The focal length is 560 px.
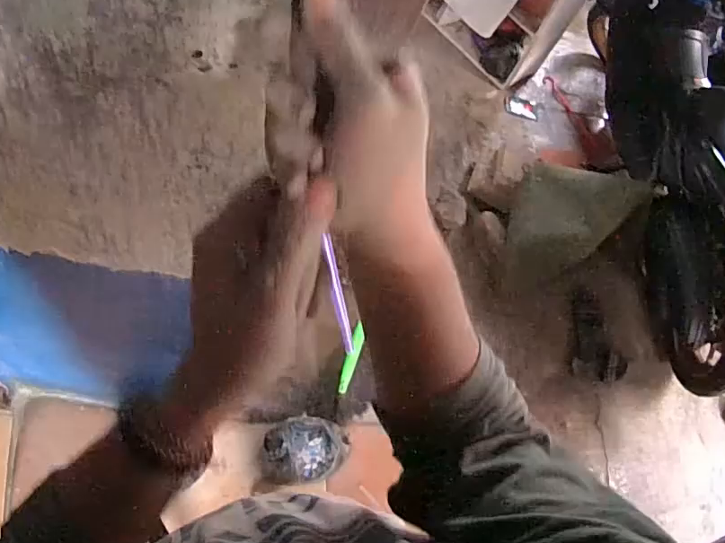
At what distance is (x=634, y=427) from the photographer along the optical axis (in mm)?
1596

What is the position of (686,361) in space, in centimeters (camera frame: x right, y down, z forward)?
(110.8, 34.9, 165.8)

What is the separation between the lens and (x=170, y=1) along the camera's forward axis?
0.837ft

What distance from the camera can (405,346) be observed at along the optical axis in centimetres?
31.7

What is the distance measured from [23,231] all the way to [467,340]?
1.409 feet

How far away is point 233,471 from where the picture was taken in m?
1.237

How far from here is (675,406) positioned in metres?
1.676

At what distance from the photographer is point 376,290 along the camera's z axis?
0.302 m

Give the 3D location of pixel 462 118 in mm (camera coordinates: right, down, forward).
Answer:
(381, -567, 2011)

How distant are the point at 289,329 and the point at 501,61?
2.067m

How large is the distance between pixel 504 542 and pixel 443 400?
0.320 ft

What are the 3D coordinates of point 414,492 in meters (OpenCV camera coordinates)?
(0.036, 0.148, 0.347)

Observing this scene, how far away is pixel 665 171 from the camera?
5.061 ft

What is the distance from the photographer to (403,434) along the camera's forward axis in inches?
13.71

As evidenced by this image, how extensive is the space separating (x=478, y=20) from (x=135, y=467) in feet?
6.408

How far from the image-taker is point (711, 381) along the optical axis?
1603mm
